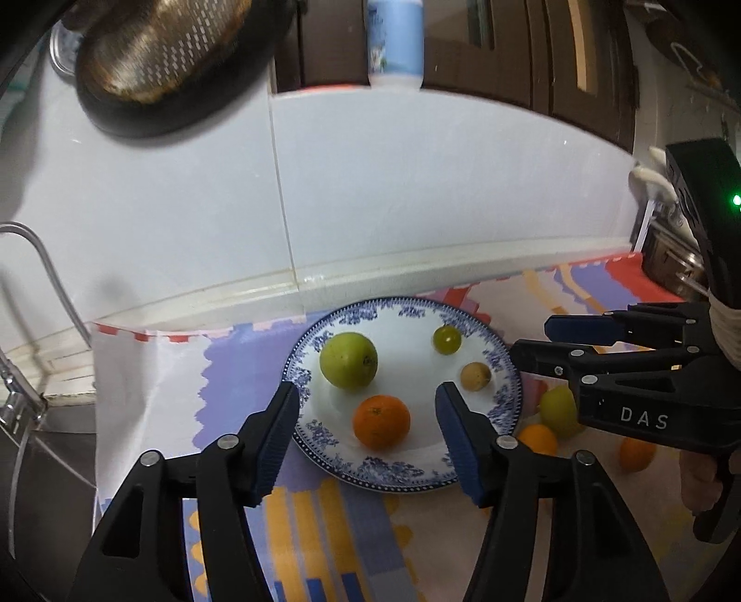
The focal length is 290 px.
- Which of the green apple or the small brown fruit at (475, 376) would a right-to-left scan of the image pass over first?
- The small brown fruit.
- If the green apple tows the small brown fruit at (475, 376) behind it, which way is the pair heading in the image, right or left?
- Left.
